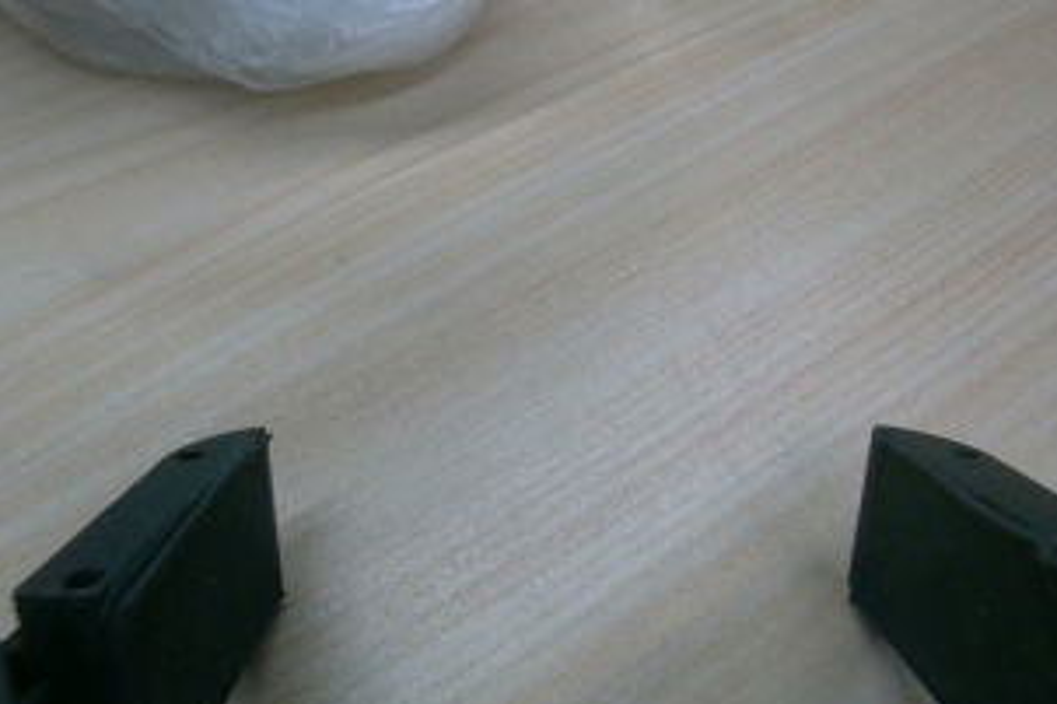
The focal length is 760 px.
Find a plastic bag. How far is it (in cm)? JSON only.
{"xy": [278, 43], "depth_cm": 14.3}
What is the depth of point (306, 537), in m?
0.107
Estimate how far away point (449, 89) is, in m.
0.152
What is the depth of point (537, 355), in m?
0.122
